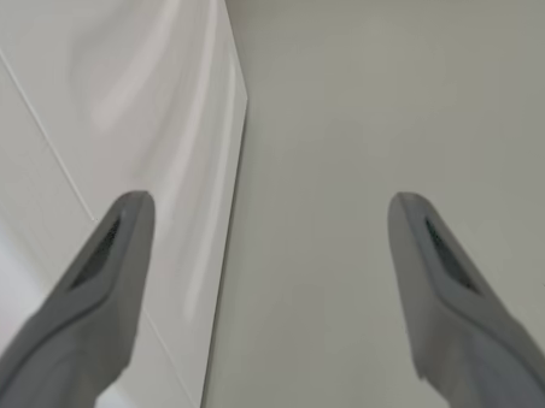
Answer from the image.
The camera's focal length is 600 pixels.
[request] Which one is more in the foreground, the surface at x=464, y=74 or the surface at x=165, y=141?
[reply] the surface at x=165, y=141
[request] For this image, is the camera closer to the surface at x=515, y=76 or not, when compared with the surface at x=297, y=327? Reply YES or NO.
[reply] NO
[request] Is the distance from the camera to the surface at x=513, y=139 smaller than the distance from the camera to the surface at x=173, y=327? Reply YES or NO.
[reply] NO
[request] The surface at x=174, y=18 — depth?
[reply] approximately 451mm
[request] Please determine how far apart the surface at x=297, y=327 and the surface at x=173, y=327 are.
[reply] approximately 134mm
[request] Estimate how far the surface at x=515, y=76 lies from the surface at x=464, y=74 in the physical scene.
[reply] approximately 58mm
